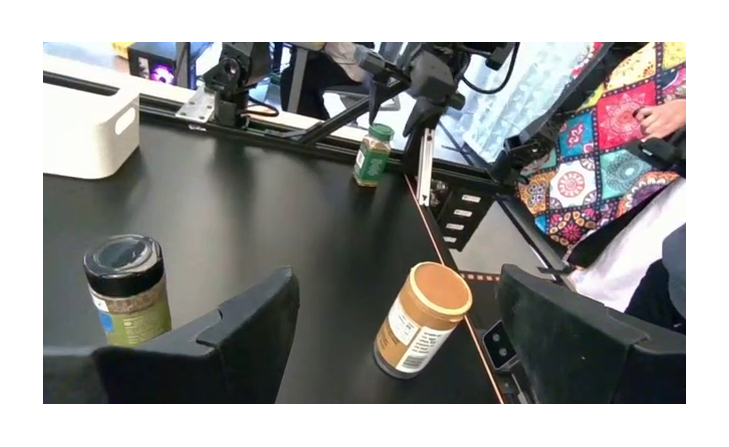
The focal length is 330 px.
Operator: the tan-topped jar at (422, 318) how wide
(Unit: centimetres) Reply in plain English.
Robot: The breadth of the tan-topped jar at (422, 318) is about 5.6 cm.
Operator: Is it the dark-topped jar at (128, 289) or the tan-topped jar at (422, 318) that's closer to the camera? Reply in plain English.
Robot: Between the tan-topped jar at (422, 318) and the dark-topped jar at (128, 289), the nearer to the camera turns out to be the dark-topped jar.
